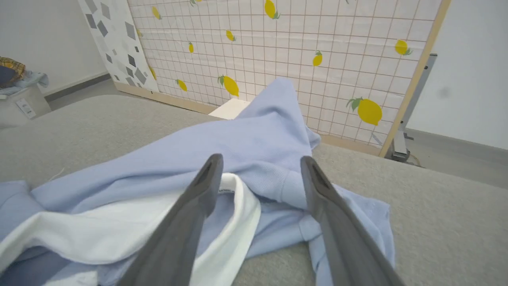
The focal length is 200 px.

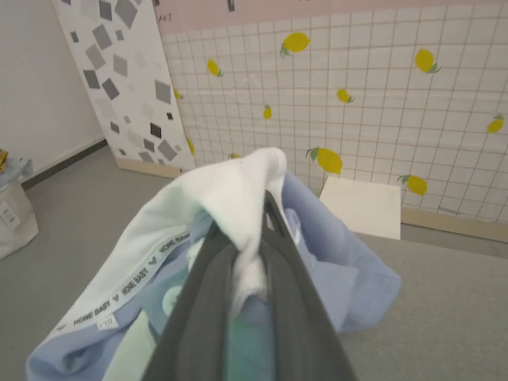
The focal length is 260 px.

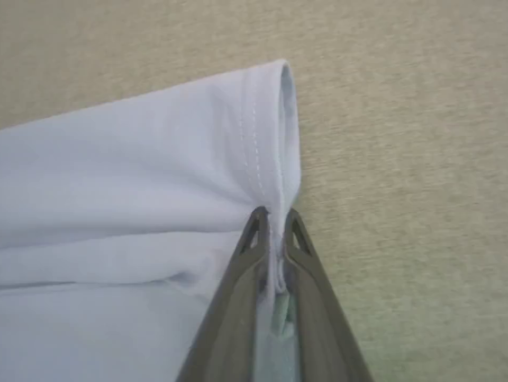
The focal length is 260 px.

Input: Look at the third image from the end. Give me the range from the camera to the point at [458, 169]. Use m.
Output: The camera's distance to the point at [458, 169] comes out to 0.662 m.
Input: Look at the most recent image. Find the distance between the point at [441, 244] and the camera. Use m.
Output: The picture puts the point at [441, 244] at a depth of 0.099 m.
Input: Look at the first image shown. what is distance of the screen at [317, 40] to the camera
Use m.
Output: The screen at [317, 40] has a depth from the camera of 0.585 m.
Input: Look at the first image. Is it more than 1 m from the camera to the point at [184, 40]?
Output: nope
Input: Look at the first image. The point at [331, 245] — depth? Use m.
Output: From where the picture was taken, the point at [331, 245] is about 0.068 m away.
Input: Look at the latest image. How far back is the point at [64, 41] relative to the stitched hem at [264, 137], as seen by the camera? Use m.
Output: The distance from the camera to the point at [64, 41] exceeds that to the stitched hem at [264, 137] by 0.063 m.
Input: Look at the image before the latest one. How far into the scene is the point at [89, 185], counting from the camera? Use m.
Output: The distance between the lens and the point at [89, 185] is 1.223 m.
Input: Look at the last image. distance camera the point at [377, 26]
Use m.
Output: The point at [377, 26] appears at a camera distance of 0.124 m.
